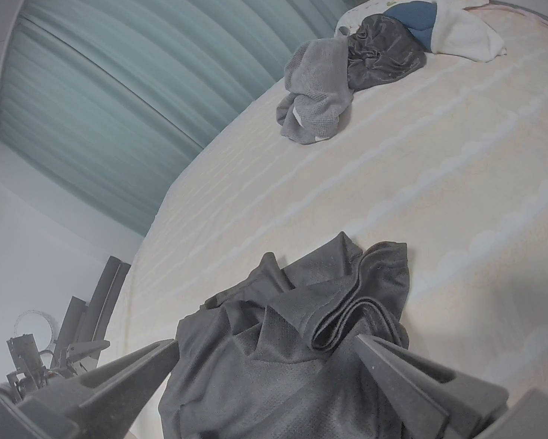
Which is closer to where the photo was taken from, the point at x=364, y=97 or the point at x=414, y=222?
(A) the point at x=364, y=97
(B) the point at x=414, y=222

B

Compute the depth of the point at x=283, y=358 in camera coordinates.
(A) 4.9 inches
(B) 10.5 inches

A

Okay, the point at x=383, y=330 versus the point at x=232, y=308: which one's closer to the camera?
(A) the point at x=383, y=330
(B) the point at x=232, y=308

A

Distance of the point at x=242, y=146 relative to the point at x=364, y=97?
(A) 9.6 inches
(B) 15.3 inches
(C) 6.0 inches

B

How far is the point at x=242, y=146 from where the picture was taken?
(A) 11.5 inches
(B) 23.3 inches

B

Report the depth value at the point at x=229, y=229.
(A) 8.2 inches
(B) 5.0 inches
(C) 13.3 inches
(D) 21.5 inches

C

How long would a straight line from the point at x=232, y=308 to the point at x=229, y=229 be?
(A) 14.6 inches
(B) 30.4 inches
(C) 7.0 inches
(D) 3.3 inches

C

